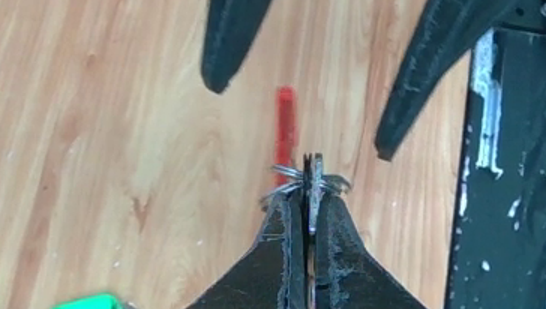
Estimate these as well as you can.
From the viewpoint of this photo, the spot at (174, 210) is 0.43 m away.
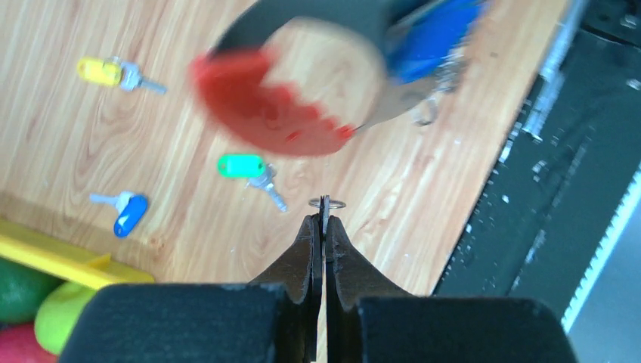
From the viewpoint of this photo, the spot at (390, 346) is 0.03 m away.
